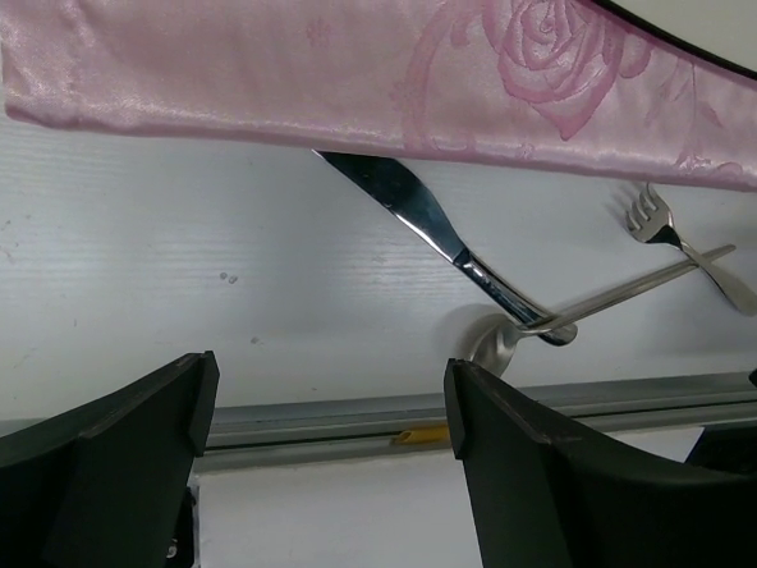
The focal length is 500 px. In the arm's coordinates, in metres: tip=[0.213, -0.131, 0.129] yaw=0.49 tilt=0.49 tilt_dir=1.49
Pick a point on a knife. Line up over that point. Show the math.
Knife: at (382, 178)
Where the gripper would land: (271, 239)
Gap right in the image ≈ 0.057 m
Gap up in the image ≈ 0.028 m
Image right, in the arm's axes = (cos(yaw), sin(yaw)) = (cos(0.49), sin(0.49)) = (0.882, 0.471)
Image up, in the arm's axes = (-sin(yaw), cos(yaw)) = (-0.471, 0.882)
Move = gap right × image right + gap up × image up = 0.057 × (0.882, 0.471) + 0.028 × (-0.471, 0.882) = (0.037, 0.052) m
New position = tip + move = (0.213, -0.131) + (0.037, 0.052) = (0.250, -0.079) m
Length of the move = √(0.037² + 0.052²) = 0.064 m
Lined up to begin with (within 0.02 m)? 0.064 ≥ 0.02, so no
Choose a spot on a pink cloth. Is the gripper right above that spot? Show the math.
Pink cloth: at (547, 83)
Where the gripper would land: (271, 239)
Gap right in the image ≈ 0.138 m
Gap up in the image ≈ 0.072 m
Image right, in the arm's axes = (cos(yaw), sin(yaw)) = (cos(0.49), sin(0.49)) = (0.882, 0.471)
Image up, in the arm's axes = (-sin(yaw), cos(yaw)) = (-0.471, 0.882)
Move = gap right × image right + gap up × image up = 0.138 × (0.882, 0.471) + 0.072 × (-0.471, 0.882) = (0.088, 0.129) m
New position = tip + move = (0.213, -0.131) + (0.088, 0.129) = (0.301, -0.002) m
Length of the move = √(0.088² + 0.129²) = 0.156 m
Lined up (within 0.02 m)? 0.156 ≥ 0.02, so no
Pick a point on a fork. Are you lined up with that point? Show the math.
Fork: at (650, 223)
Where the gripper would land: (271, 239)
Gap right in the image ≈ 0.231 m
Gap up in the image ≈ -0.007 m (measured in the arm's xy plane; from this camera angle, the point appears above the landing spot)
Image right, in the arm's axes = (cos(yaw), sin(yaw)) = (cos(0.49), sin(0.49)) = (0.882, 0.471)
Image up, in the arm's axes = (-sin(yaw), cos(yaw)) = (-0.471, 0.882)
Move = gap right × image right + gap up × image up = 0.231 × (0.882, 0.471) + (-0.007) × (-0.471, 0.882) = (0.207, 0.103) m
New position = tip + move = (0.213, -0.131) + (0.207, 0.103) = (0.420, -0.028) m
Length of the move = √(0.207² + 0.103²) = 0.231 m
Lined up (within 0.02 m)? 0.231 ≥ 0.02, so no
